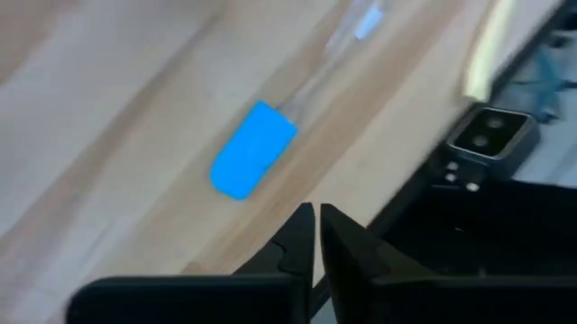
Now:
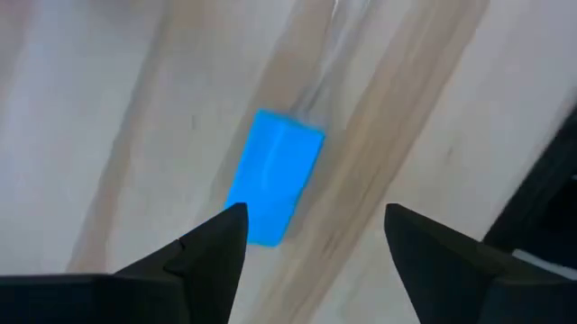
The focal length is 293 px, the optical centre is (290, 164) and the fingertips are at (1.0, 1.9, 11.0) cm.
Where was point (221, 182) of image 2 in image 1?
[212, 146]
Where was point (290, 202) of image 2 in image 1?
[260, 171]
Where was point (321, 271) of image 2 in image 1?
[265, 226]
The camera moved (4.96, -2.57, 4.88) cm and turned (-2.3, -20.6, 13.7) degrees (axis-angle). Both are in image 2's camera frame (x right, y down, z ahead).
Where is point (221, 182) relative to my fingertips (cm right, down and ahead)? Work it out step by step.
Same point in image 1: (212, 146)
Lens distortion: small
Without the rotation = (212, 146) rotated by (2.3, 20.6, -13.7) degrees = (315, 141)
Disparity in x = 315 - 221 = 94 px
Pixels from centre = 315 - 290 = 25 px
Depth = (focal length * move right - pixels from centre * move ahead) / disparity = (293 * 4.96 - 25 * 4.88) / 94 = (1453.28 - 122) / 94 = 1331.28 / 94 = 14.2 cm
Right of the camera = (x - centre x) * depth / focal length = (221 - 290) * 14.2 / 293 = -3.3 cm
Down from the camera = (y - centre y) * depth / focal length = (182 - 164) * 14.2 / 293 = 0.9 cm
Offset = (right, down, depth) - fingertips = (-3.3, 0.9, 14.2) - (1.0, 1.9, 11.0) = (-4.3, -1.0, 3.2) cm
Between the fingers? no
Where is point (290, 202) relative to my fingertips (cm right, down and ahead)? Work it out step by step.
Same point in image 1: (260, 171)
Lens distortion: small
Without the rotation = (260, 171) rotated by (2.3, 20.6, -13.7) degrees = (367, 153)
Disparity in x = 367 - 290 = 77 px
Pixels from centre = 367 - 290 = 77 px
Depth = (focal length * move right - pixels from centre * move ahead) / disparity = (293 * 4.96 - 77 * 4.88) / 77 = (1453.28 - 375.76) / 77 = 1077.52 / 77 = 14.0 cm
Right of the camera = (x - centre x) * depth / focal length = (290 - 290) * 14.0 / 293 = 0.0 cm
Down from the camera = (y - centre y) * depth / focal length = (202 - 164) * 14.0 / 293 = 1.8 cm
Offset = (right, down, depth) - fingertips = (0.0, 1.8, 14.0) - (1.0, 1.9, 11.0) = (-1.0, -0.1, 3.0) cm
Between the fingers? no
